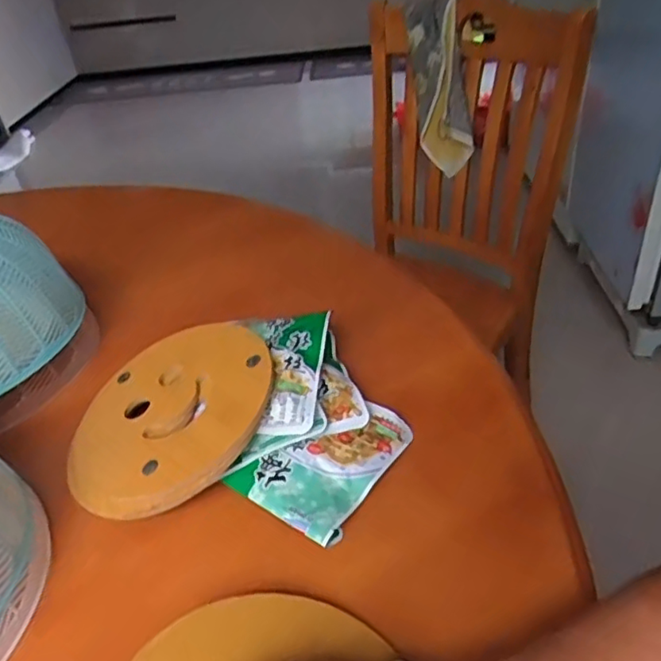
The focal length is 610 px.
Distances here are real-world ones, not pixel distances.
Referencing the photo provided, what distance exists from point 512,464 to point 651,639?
0.179 meters

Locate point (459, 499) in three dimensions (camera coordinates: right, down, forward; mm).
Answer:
(90, 117, 425)

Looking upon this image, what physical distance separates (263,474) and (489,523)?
6.13 inches

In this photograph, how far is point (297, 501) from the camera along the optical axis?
406mm

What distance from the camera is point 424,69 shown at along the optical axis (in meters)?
1.112

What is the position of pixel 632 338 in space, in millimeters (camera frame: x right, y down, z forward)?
(769, 22, 1562)

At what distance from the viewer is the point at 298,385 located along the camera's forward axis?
0.456 meters

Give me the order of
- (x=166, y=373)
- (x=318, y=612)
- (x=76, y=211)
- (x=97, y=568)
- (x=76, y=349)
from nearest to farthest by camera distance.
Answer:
1. (x=318, y=612)
2. (x=97, y=568)
3. (x=166, y=373)
4. (x=76, y=349)
5. (x=76, y=211)

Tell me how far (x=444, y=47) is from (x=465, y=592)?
971 mm

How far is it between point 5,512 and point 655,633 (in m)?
0.367

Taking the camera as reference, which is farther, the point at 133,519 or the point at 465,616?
the point at 133,519

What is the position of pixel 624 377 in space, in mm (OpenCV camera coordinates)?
(749, 121, 1562)

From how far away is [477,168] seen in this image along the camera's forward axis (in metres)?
1.102

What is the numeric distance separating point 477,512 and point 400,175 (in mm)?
913

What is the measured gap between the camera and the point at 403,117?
116.3cm

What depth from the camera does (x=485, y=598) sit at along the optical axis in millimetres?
359

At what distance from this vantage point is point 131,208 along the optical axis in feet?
2.621

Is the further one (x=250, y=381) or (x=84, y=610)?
(x=250, y=381)

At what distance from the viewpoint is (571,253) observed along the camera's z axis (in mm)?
1847

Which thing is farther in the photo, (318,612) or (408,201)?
(408,201)

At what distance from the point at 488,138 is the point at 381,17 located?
0.951 ft

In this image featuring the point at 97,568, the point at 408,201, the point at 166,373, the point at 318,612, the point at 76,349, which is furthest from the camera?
the point at 408,201

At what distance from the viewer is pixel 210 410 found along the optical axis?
1.446 ft
